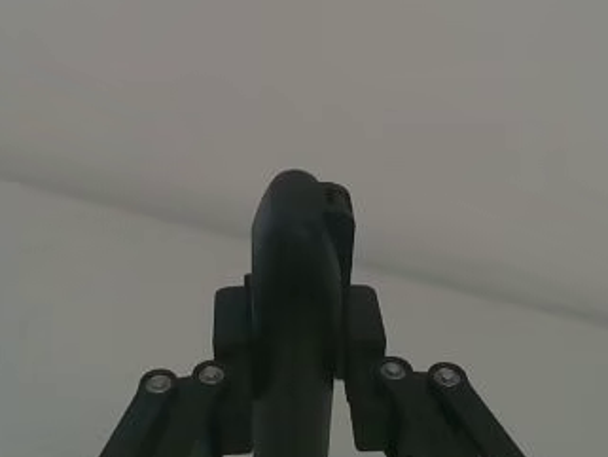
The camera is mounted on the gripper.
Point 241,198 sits 55.3 cm from the camera.
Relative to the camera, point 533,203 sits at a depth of 46.3 cm.
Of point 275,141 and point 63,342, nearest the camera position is point 63,342.
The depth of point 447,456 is 13.2 cm.
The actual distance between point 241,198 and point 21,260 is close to 16.2 cm.
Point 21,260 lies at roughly 48.0 cm from the camera.
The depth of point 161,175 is 57.8 cm.
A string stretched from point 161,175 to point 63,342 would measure 20.1 cm.
